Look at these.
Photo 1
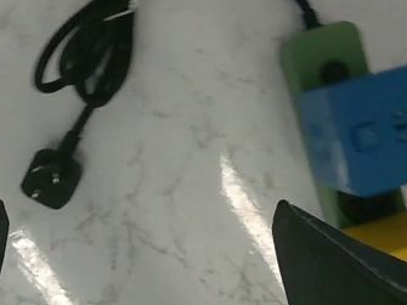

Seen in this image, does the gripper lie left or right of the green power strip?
left
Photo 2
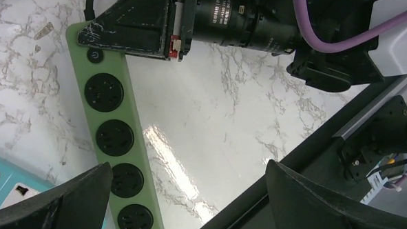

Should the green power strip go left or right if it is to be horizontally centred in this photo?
right
